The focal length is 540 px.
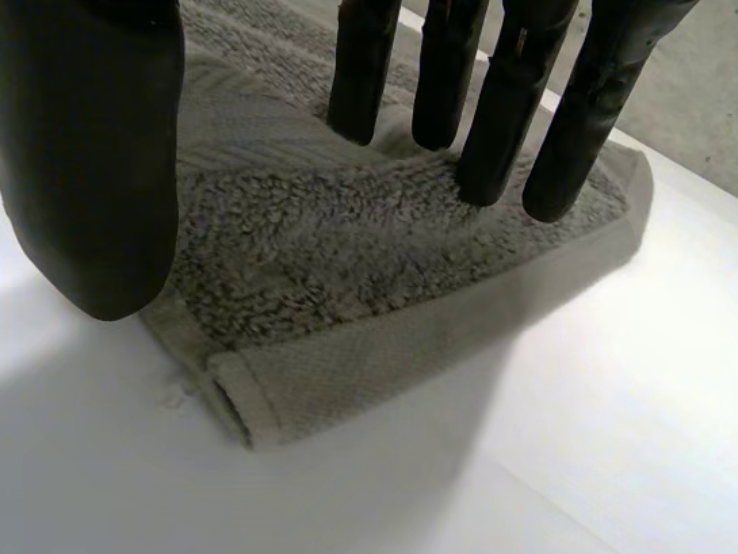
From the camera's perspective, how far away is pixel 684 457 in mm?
147

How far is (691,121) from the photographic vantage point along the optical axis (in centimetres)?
53.3

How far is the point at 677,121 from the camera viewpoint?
21.21 inches

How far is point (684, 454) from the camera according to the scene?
148 mm

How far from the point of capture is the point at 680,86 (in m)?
0.526

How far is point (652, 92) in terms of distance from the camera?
1.767ft

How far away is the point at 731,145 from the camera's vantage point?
0.527 meters

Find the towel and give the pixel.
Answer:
[344,251]

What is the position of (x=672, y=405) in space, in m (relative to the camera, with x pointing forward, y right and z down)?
(0.162, 0.092, 0.039)

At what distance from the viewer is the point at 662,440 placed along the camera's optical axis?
14.8cm
